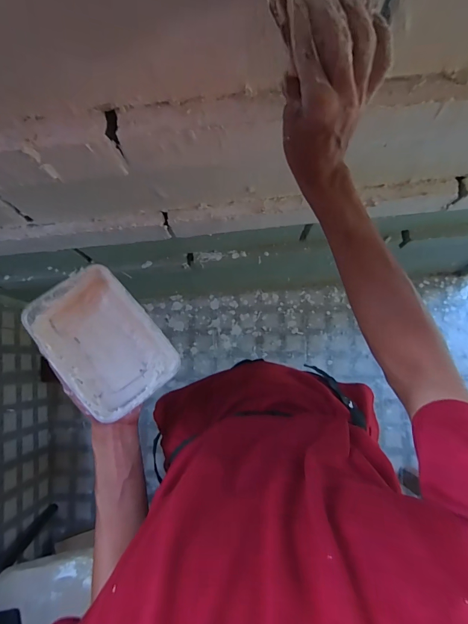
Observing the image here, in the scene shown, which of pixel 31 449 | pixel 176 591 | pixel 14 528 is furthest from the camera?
pixel 31 449

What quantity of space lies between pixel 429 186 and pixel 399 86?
1.118ft

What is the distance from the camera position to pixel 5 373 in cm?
122.6

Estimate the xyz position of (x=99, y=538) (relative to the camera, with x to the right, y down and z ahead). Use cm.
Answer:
(-15.6, 26.3, 39.0)

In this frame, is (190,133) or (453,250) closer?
(190,133)

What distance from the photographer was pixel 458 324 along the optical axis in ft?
4.98

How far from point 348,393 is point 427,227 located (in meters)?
0.67

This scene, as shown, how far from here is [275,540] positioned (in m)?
0.24

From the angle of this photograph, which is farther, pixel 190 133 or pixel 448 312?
pixel 448 312

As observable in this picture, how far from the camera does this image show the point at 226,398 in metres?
0.47

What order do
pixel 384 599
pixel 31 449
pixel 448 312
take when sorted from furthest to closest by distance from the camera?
pixel 448 312
pixel 31 449
pixel 384 599

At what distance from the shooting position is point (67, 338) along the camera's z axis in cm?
42.4

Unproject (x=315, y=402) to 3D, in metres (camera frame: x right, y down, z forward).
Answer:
(0.107, 0.120, 0.453)

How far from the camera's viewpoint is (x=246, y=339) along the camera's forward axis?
1514 millimetres

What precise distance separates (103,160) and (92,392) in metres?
0.33

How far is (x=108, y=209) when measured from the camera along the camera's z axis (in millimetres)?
730

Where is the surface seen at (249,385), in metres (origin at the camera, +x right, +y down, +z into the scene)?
(0.021, 0.102, 0.474)

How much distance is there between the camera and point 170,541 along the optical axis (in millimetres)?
249

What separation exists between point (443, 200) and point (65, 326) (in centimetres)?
76.9

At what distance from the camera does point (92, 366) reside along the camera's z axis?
424 millimetres

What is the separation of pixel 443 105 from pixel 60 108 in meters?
0.49

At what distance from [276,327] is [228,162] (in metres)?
0.92

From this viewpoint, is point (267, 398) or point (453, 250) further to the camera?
point (453, 250)
